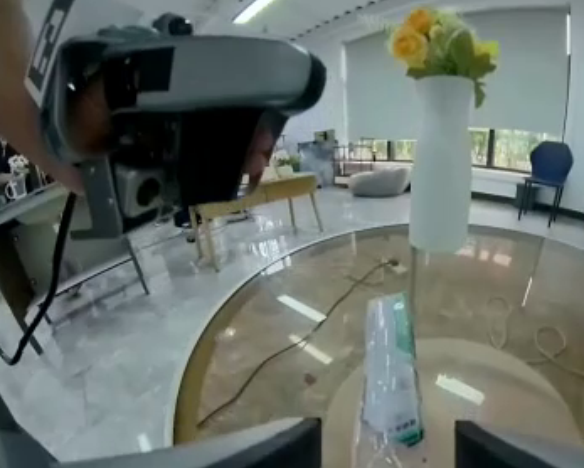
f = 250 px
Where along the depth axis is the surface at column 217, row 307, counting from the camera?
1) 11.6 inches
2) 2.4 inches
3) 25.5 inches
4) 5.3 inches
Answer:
1) 11.6 inches
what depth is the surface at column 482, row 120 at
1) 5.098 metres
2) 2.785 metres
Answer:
2) 2.785 metres
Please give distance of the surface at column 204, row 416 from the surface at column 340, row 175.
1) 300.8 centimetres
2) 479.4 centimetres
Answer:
2) 479.4 centimetres
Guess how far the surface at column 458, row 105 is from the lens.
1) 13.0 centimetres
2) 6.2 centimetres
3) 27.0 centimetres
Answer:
3) 27.0 centimetres
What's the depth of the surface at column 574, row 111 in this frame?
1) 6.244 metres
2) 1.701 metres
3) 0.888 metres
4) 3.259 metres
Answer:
2) 1.701 metres
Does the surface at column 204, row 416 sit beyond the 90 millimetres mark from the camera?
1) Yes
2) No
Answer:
1) Yes
